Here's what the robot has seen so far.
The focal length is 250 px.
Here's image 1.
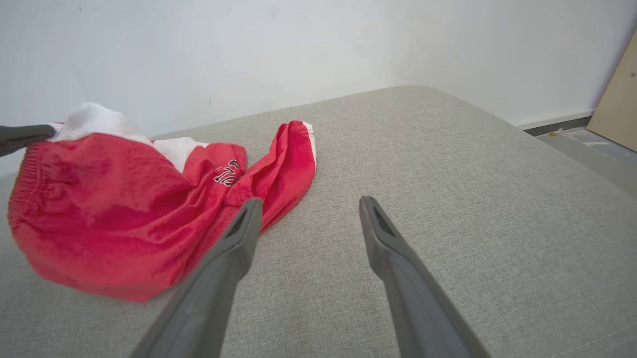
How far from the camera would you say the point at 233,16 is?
Approx. 528 mm.
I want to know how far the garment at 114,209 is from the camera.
Approx. 190 mm.
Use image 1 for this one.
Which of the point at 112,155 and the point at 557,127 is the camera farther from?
The point at 557,127.
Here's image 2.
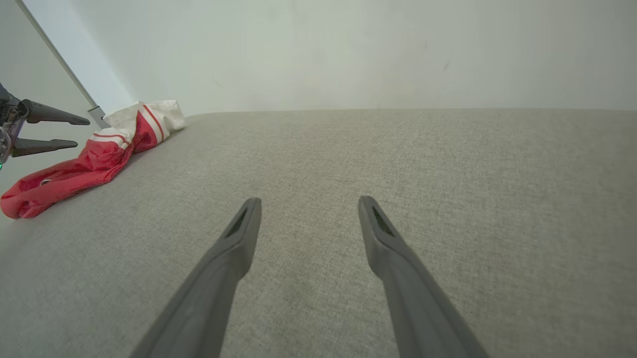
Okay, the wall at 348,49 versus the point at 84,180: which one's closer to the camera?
The point at 84,180.
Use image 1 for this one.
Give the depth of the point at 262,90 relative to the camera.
Approx. 627 mm.
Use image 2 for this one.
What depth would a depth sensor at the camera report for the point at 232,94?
Approx. 669 mm.
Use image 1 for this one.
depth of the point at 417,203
Approx. 231 mm.
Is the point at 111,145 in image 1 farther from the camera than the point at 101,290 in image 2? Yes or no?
Yes.
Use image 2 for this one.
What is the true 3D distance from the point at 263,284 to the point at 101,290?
Approx. 129 mm.
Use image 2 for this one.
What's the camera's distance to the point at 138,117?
Approx. 355 mm.
